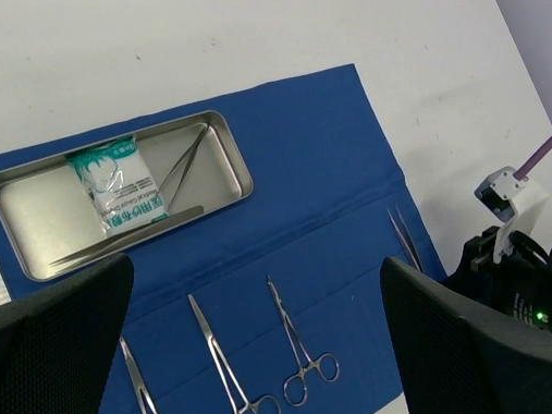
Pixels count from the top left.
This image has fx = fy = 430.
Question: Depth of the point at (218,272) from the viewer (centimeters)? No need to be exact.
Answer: 39

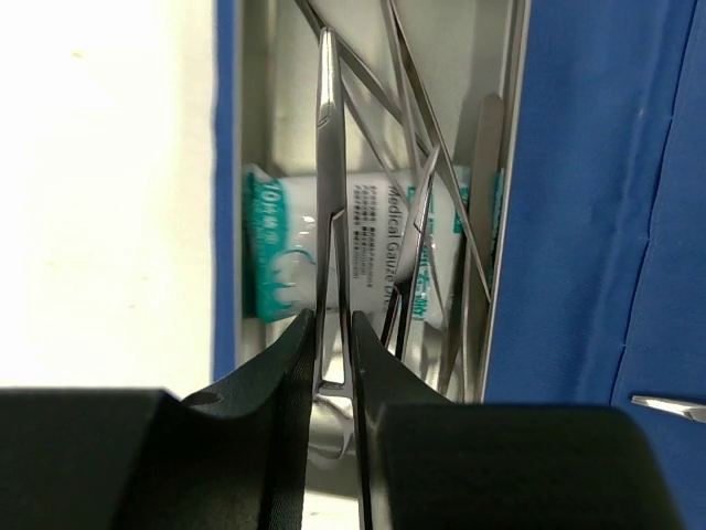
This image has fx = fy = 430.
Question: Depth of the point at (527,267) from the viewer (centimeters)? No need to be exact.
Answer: 16

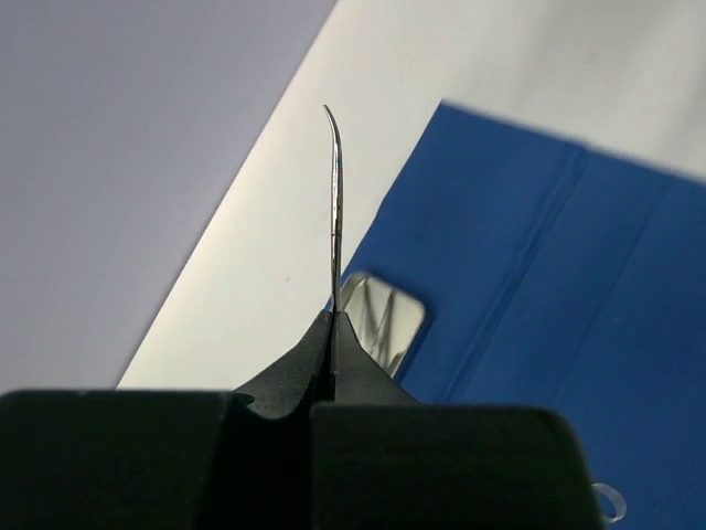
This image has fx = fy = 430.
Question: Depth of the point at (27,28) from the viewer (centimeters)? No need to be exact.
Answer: 32

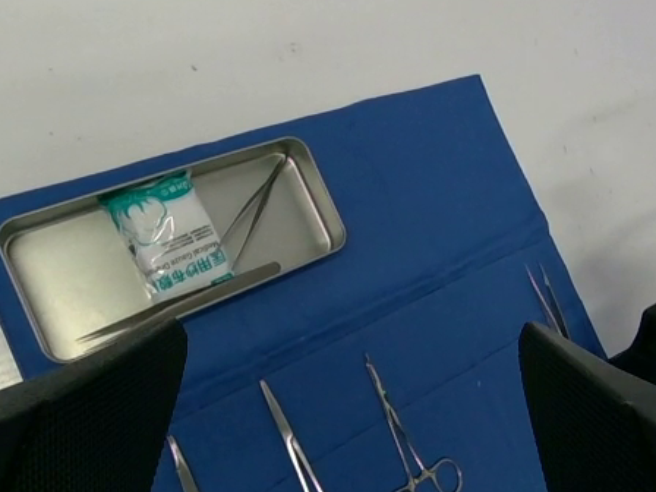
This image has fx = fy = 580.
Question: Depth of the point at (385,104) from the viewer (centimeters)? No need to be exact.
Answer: 48

